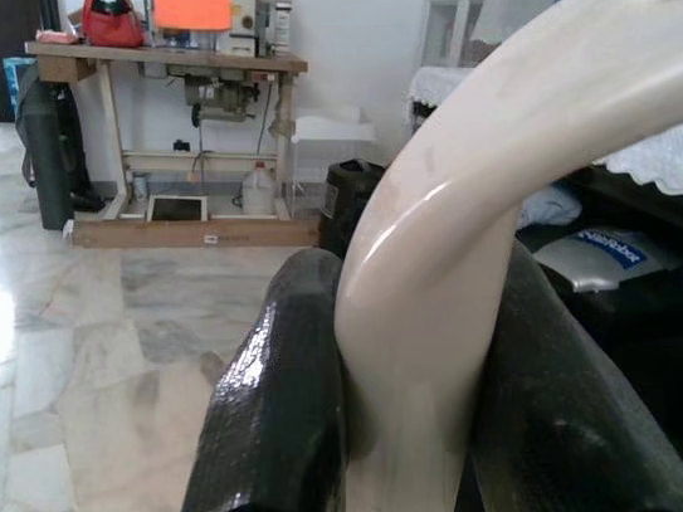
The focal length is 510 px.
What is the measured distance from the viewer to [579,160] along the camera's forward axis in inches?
2.49

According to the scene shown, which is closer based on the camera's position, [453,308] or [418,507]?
[453,308]

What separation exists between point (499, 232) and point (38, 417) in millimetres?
1307

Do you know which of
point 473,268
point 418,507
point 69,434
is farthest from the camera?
point 69,434

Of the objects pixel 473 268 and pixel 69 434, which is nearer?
pixel 473 268

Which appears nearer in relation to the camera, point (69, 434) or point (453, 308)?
point (453, 308)

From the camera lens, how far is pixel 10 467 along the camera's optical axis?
0.975m

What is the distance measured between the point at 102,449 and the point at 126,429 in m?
0.067

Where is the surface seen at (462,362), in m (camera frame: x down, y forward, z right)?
(0.013, 0.065, 0.015)

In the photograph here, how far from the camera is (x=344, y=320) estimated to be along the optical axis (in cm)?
6.4

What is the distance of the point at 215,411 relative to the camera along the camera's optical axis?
0.060 metres

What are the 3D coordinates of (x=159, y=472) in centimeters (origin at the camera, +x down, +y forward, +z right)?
(43.7, 100.8, -36.9)

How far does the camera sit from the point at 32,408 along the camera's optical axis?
1.124 m

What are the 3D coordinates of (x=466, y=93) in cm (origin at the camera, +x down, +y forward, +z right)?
(-2.0, 6.5, 1.6)

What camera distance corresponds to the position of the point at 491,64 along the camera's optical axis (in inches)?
2.65

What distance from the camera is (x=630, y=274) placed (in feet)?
3.063

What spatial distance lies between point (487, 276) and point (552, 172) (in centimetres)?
1.5

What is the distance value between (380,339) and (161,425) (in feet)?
3.920

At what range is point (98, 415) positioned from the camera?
3.697 ft

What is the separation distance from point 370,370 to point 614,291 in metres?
0.981

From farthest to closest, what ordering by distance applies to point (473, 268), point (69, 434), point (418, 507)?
point (69, 434), point (418, 507), point (473, 268)

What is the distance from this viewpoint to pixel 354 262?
6.2 centimetres

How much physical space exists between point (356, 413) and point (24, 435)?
1.243 metres
